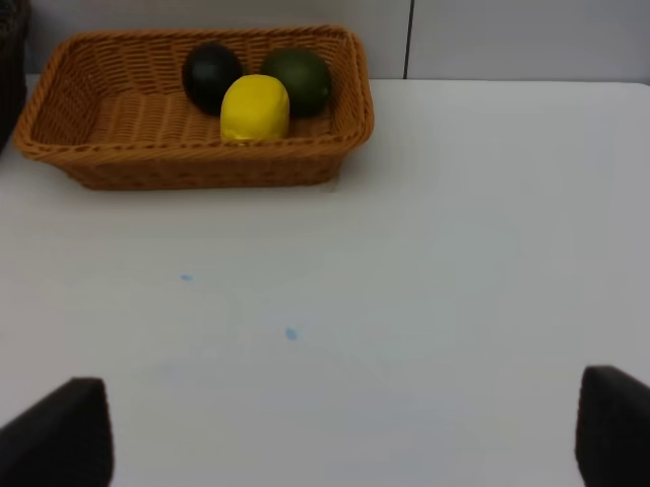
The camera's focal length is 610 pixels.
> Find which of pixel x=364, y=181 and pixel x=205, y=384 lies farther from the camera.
pixel x=364, y=181
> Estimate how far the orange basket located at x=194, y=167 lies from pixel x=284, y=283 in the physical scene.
12.6 centimetres
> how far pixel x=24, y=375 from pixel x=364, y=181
31.1 centimetres
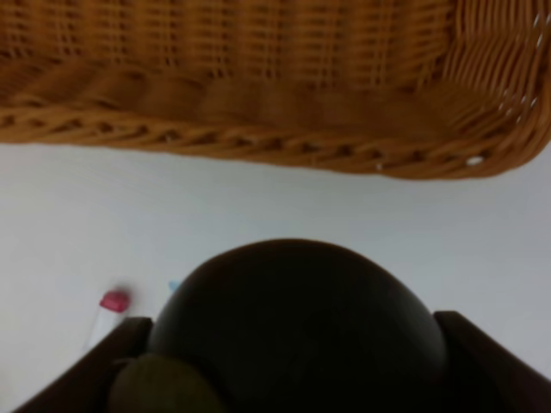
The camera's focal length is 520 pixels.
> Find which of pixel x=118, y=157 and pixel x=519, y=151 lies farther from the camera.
pixel x=118, y=157
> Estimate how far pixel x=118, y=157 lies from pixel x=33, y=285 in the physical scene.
8.4 centimetres
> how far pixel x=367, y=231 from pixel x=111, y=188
13.5 centimetres
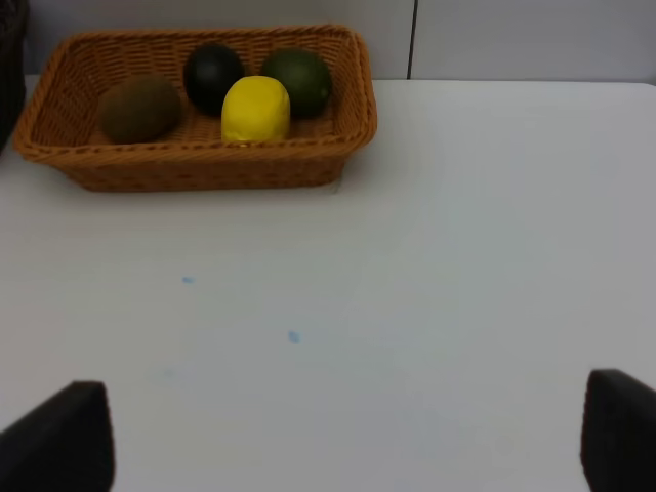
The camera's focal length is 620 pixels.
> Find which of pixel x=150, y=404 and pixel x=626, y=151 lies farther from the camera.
pixel x=626, y=151
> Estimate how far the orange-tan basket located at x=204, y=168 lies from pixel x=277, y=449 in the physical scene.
23.7 centimetres
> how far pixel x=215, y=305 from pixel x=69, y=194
18.9 centimetres
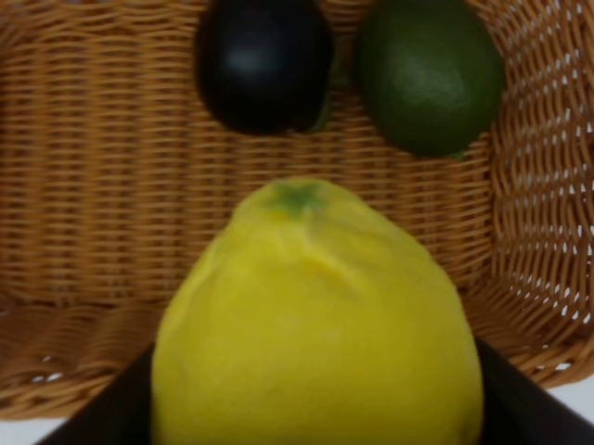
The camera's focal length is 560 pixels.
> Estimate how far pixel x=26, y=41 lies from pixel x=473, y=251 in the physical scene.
23.4 centimetres
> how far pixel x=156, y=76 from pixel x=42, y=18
5.4 centimetres
